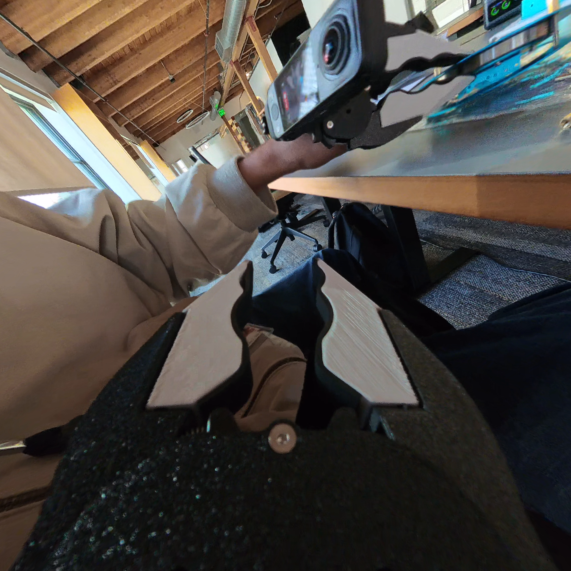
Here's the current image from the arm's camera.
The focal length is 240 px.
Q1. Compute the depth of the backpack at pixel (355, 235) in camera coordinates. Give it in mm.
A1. 990 millimeters

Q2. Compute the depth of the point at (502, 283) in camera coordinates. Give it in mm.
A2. 901 millimeters

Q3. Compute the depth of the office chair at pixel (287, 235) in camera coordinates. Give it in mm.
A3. 2119 millimeters

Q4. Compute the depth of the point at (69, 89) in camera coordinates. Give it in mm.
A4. 3584 millimeters

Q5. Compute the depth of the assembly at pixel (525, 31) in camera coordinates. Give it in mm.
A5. 213 millimeters

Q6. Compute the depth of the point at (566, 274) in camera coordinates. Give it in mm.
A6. 807 millimeters

